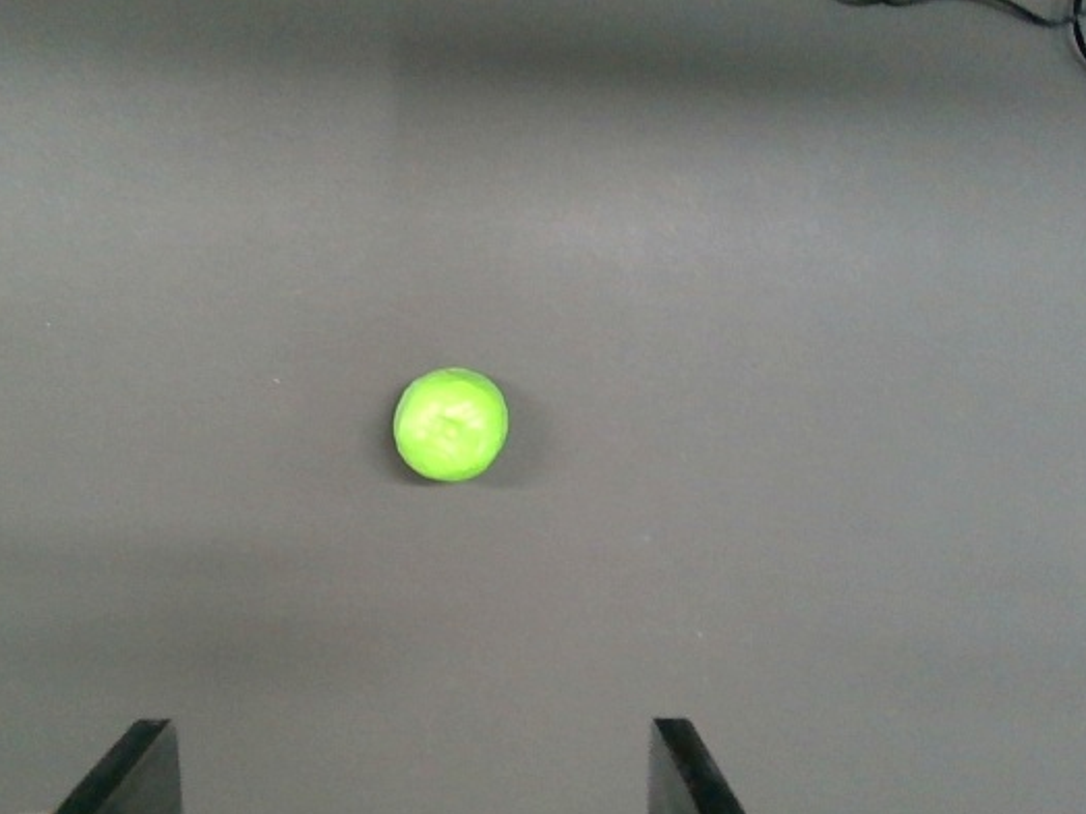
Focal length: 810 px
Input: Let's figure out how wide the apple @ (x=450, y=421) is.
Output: About 7.5cm.
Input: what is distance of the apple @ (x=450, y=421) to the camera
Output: About 50.5cm.
